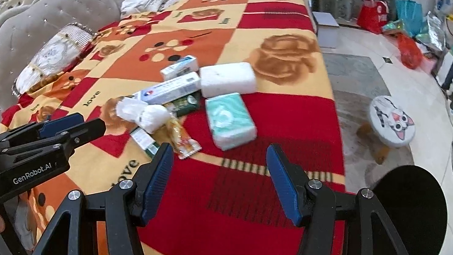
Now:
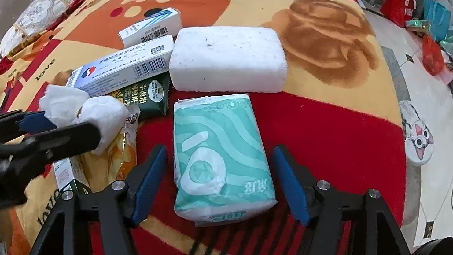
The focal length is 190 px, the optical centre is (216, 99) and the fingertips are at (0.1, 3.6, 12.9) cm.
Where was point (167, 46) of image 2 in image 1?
[195, 77]
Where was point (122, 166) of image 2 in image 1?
[179, 134]
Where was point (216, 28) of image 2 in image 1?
[219, 65]
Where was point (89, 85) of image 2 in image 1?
[152, 99]
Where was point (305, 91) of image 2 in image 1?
[268, 90]
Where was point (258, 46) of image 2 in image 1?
[241, 72]
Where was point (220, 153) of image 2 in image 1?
[229, 111]
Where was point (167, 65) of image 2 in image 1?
[198, 86]
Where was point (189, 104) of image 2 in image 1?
[213, 99]
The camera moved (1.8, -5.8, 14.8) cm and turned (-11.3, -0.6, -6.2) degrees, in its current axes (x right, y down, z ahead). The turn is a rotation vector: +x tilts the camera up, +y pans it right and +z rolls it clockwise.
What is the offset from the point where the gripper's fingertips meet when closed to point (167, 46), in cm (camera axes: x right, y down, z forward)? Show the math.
Match in image 1: (195, 77)
Lens distortion: small
Corrected for the turn = (195, 77) rotated by (11.3, 0.6, 6.2) degrees = (201, 36)
Shift in x = 201 - 167 = 34 px
Pixels from centre = 201 - 216 = -15 px
Depth = (focal length · move right - pixels from centre · move ahead) / shift = (190 · 1.8 - (-15) · 14.8) / 34 = (342 - (-222)) / 34 = 564 / 34 = 16.6 cm
Right of the camera ≈ -4.6 cm
Down from the camera ≈ -5.0 cm
From the fingertips = (right, down, depth) - fingertips = (-4.6, -5.0, 16.6) - (0.1, 3.6, 12.9) = (-4.7, -8.6, 3.7) cm
Between the fingers? no
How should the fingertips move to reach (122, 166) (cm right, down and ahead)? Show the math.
Match in image 1: (179, 134)
Lens distortion: too large to triangulate
Depth by eye ≈ 11.0 cm
Right of the camera ≈ -6.3 cm
Down from the camera ≈ 4.5 cm
From the fingertips = (right, down, depth) - fingertips = (-6.3, 4.5, 11.0) - (0.1, 3.6, 12.9) = (-6.4, 0.9, -1.9) cm
Between the fingers? no
